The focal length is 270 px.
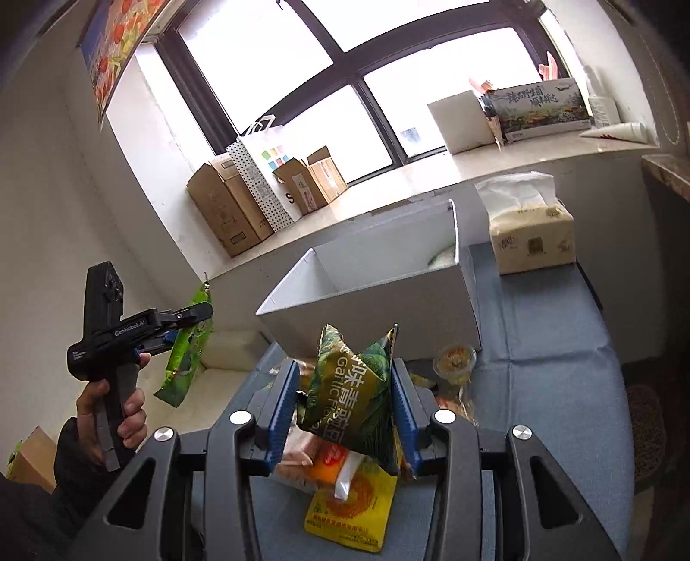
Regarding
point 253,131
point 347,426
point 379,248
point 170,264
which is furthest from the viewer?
point 170,264

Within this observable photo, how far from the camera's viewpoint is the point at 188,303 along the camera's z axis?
3.761 feet

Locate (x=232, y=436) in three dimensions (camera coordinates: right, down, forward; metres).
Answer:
(-0.030, 0.038, 0.063)

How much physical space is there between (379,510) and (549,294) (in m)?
0.321

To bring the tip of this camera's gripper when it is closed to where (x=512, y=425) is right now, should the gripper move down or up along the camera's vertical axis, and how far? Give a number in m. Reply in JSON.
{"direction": "down", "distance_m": 0.078}

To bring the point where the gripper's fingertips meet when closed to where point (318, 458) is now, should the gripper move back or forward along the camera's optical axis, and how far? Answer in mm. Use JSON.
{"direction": "forward", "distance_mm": 86}

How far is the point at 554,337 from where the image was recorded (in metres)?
0.223

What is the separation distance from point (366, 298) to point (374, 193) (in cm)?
46.9

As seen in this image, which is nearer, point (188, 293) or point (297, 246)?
point (297, 246)

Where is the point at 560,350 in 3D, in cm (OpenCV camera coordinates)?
(23.5, 5.5, 20.6)

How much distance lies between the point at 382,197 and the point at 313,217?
300mm

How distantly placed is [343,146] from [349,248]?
74.4 centimetres

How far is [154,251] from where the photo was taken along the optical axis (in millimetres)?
991

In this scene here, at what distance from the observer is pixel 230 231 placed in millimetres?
985

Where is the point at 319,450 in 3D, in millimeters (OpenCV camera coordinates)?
(-19, 144, 222)

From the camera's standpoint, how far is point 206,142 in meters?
1.076

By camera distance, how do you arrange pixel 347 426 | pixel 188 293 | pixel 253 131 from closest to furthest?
pixel 347 426 → pixel 253 131 → pixel 188 293

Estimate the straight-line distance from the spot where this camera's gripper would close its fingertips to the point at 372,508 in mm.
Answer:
154

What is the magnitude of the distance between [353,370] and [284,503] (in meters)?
0.242

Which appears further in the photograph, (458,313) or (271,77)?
(271,77)

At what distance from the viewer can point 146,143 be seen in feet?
2.469

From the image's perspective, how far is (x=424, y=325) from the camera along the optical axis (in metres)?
0.280

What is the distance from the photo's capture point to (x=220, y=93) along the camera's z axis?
978 mm

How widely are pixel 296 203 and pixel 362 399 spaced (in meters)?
0.960

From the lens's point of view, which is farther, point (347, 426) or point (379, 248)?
point (379, 248)

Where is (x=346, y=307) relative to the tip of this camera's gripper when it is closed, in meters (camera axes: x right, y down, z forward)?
(0.006, -0.027, 0.173)

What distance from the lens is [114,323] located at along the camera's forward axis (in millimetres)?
212
